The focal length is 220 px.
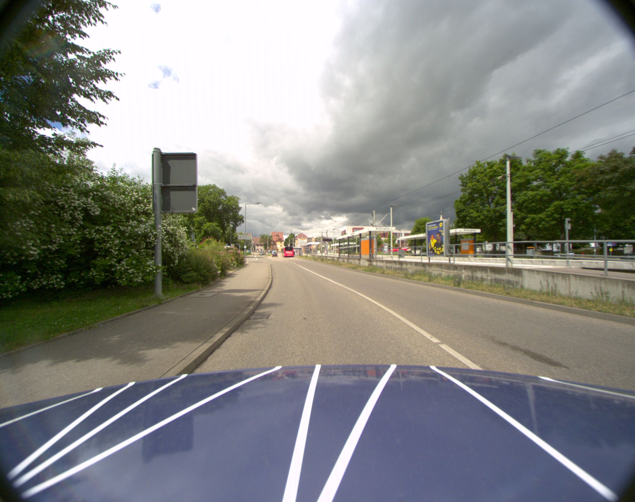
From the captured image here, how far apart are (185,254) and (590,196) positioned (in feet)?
108

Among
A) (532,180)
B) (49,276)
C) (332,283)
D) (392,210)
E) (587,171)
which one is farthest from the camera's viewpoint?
(532,180)

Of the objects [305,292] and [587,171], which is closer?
[305,292]

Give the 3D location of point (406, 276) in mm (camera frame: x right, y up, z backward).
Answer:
(4504, -1153, -11414)

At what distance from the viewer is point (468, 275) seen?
30.7ft

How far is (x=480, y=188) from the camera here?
27128mm

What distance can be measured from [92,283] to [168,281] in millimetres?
2871

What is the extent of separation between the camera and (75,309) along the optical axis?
604 centimetres

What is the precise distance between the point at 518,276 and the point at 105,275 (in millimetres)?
13293

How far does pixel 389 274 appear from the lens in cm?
1372

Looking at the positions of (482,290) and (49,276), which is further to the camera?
(482,290)

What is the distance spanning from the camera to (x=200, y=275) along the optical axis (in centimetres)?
900

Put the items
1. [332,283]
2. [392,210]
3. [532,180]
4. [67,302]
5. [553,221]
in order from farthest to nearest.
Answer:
1. [532,180]
2. [553,221]
3. [392,210]
4. [332,283]
5. [67,302]

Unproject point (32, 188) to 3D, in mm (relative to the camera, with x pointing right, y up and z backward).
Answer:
(-5270, 1203, -4106)

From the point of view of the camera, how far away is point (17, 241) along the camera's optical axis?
4.72 metres

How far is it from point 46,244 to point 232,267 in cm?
1206

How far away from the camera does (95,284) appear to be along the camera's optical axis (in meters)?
6.36

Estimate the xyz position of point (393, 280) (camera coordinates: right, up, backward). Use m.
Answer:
(4.02, -1.43, -12.05)

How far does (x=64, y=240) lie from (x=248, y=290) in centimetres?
553

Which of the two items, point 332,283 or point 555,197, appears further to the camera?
point 555,197

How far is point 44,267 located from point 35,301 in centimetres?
160

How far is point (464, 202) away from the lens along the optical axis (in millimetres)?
29849

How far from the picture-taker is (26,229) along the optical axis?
16.3 ft
